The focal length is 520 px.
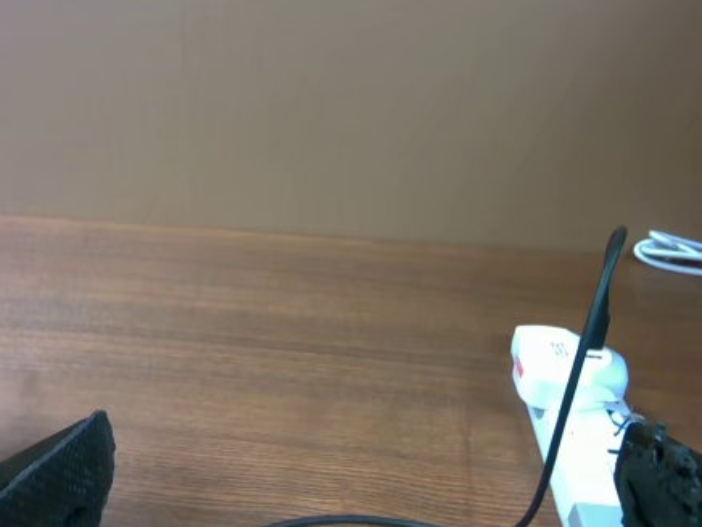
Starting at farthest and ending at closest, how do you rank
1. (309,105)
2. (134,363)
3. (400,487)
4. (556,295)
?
(309,105)
(556,295)
(134,363)
(400,487)

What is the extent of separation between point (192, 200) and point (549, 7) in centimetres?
45.0

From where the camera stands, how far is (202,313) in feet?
1.562

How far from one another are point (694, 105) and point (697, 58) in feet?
0.159

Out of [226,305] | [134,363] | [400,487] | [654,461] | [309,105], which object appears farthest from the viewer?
[309,105]

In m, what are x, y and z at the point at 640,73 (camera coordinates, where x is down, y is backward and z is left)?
(-0.202, -0.538, -0.306)

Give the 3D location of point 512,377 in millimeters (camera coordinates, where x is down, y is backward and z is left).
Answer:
(91, -412, -128)

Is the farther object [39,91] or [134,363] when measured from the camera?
[39,91]

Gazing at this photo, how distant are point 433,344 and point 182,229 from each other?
35.5cm

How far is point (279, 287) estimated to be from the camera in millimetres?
525

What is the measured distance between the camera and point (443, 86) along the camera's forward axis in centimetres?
55.8

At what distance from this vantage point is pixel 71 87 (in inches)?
23.05

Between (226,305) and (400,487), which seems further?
(226,305)

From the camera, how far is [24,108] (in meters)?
0.601

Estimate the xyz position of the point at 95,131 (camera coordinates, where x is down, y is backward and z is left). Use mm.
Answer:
(-153, -606, 294)

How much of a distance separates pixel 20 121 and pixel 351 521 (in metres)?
0.584

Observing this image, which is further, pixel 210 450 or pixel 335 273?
pixel 335 273

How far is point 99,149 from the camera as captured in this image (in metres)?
0.616

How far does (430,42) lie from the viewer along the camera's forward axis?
0.539 m

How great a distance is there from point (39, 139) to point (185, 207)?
0.182 m

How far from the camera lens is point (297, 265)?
1.870 feet

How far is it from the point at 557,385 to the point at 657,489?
0.267m

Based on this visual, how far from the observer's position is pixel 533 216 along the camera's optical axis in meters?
0.617
